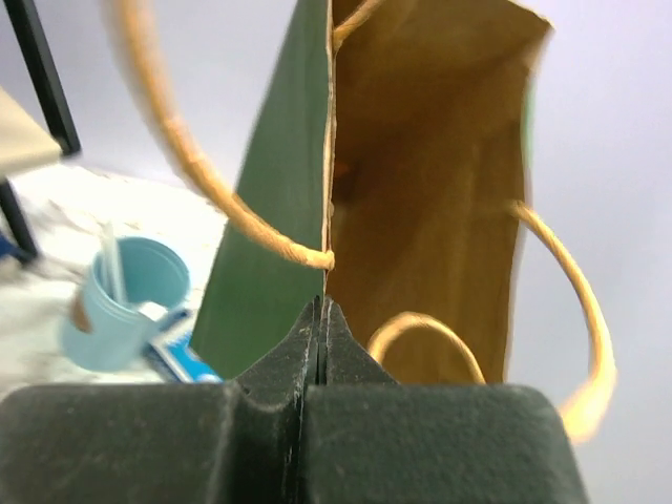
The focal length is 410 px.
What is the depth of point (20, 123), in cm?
37.5
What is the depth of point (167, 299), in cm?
51.8
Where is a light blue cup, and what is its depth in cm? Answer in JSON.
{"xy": [106, 335], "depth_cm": 45.4}
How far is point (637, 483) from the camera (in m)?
0.62
